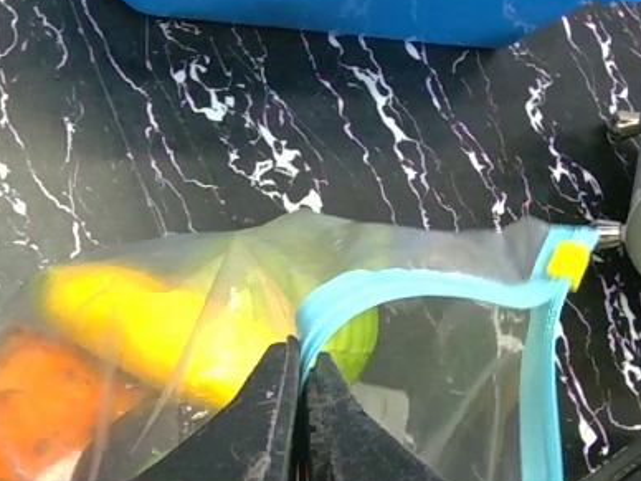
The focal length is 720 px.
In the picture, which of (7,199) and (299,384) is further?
(7,199)

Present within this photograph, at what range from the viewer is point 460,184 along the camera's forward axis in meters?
0.526

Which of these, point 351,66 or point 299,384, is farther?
point 351,66

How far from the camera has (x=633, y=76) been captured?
69.2 centimetres

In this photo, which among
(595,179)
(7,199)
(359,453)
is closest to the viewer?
(359,453)

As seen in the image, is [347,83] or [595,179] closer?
[347,83]

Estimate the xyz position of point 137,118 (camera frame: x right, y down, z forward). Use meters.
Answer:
(-0.106, -0.071, 0.416)

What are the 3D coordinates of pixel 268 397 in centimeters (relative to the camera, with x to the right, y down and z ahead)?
(-0.8, 2.5, 11.1)

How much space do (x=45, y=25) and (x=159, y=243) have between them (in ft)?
0.467

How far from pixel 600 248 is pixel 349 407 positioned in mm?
510

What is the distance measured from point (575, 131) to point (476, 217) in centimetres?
15.9

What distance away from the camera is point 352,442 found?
0.093m

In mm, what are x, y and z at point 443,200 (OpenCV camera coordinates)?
(88, -28, 513)

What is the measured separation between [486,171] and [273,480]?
0.491m

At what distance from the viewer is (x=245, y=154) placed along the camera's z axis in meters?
0.444

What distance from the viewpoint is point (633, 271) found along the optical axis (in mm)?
592

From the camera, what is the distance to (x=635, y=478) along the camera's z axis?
1.688 feet

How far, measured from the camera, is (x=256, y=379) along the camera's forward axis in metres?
0.121

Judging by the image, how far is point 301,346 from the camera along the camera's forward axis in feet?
0.456

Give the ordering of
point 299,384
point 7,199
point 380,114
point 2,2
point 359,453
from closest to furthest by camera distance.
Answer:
1. point 359,453
2. point 299,384
3. point 7,199
4. point 2,2
5. point 380,114

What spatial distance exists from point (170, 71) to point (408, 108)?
0.589 ft

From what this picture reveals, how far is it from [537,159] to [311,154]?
0.697 ft

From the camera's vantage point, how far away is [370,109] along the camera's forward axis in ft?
1.669
